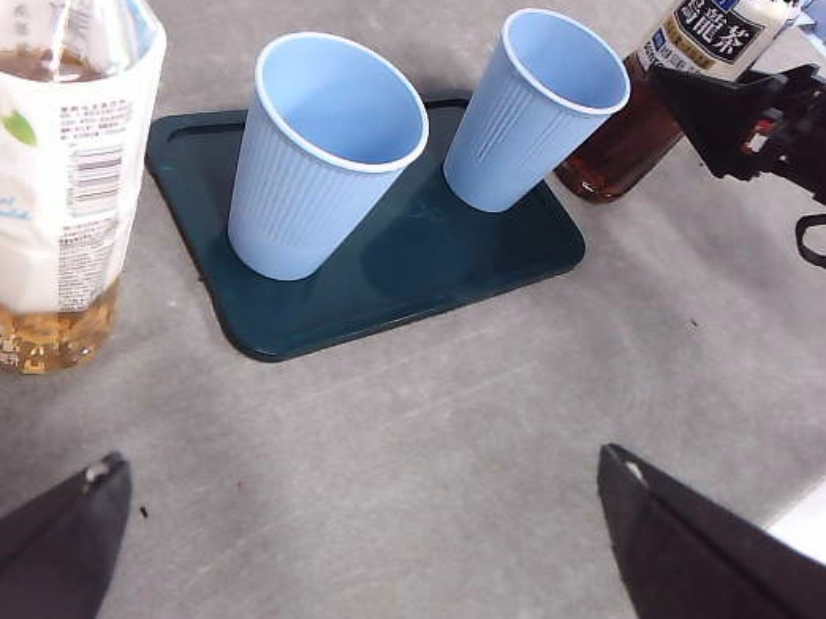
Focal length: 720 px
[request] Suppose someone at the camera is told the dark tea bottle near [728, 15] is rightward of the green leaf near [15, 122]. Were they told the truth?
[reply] yes
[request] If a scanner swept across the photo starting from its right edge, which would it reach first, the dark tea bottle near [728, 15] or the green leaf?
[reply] the dark tea bottle
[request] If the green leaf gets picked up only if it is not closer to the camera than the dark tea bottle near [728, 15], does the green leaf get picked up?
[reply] no
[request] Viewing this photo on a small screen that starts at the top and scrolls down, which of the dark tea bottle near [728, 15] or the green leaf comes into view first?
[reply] the dark tea bottle
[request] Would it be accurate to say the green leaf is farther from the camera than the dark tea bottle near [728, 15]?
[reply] no
